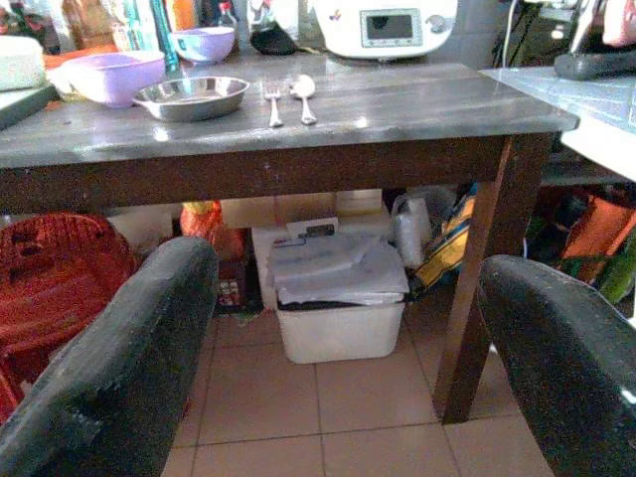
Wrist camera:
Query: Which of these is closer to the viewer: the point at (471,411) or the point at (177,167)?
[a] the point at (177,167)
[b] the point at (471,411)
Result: [a]
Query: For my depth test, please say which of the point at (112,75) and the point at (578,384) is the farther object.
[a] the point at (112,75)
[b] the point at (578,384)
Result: [a]
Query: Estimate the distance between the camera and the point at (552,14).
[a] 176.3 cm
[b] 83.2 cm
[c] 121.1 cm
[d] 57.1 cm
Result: [b]
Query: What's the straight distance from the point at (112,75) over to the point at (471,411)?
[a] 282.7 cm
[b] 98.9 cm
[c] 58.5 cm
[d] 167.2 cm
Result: [b]
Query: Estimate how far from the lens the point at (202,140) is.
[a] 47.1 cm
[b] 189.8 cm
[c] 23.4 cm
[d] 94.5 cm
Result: [a]
